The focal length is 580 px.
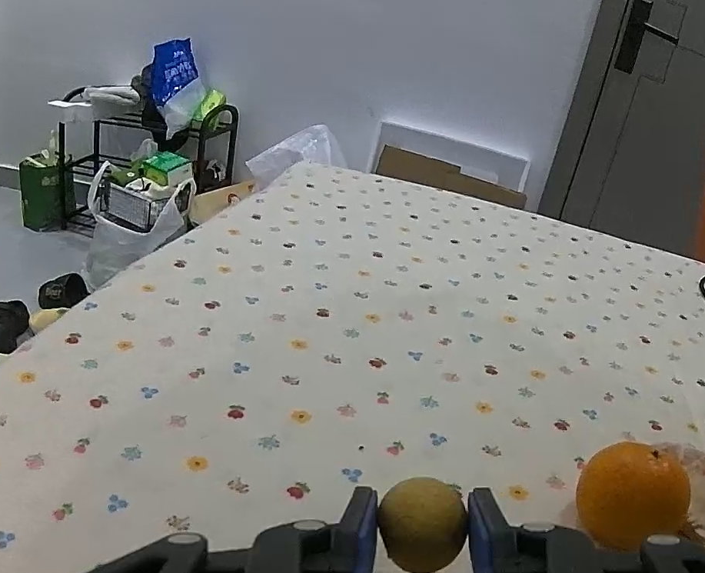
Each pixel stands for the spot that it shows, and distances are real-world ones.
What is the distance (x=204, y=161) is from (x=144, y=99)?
296 millimetres

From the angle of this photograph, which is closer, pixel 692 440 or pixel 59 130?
pixel 692 440

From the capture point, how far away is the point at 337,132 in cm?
176.6

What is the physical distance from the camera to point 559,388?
268mm

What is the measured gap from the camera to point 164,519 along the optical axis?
16.9 cm

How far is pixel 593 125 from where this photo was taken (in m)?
1.53

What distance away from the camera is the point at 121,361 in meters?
0.23

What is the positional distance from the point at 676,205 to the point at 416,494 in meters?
1.73

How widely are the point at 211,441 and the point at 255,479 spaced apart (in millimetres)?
25

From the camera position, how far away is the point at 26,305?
1560mm

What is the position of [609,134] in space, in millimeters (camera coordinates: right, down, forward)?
(734, -470, 1523)

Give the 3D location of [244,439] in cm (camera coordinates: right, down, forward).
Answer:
(-4.2, 5.6, 20.7)

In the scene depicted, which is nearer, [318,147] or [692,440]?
[692,440]

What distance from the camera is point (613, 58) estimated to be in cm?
143.1

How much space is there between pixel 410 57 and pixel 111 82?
3.599 feet

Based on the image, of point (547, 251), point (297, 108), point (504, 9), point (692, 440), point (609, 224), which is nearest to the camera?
point (692, 440)

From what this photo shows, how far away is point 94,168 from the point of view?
6.454ft

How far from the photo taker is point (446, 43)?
5.132ft

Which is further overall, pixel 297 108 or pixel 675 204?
pixel 297 108

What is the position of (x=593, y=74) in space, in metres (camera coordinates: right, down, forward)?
(0.668, -0.633, 1.469)

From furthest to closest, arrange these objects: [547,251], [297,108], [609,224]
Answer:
[297,108] → [609,224] → [547,251]

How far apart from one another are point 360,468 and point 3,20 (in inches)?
101.59

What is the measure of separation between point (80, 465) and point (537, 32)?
1.64 m
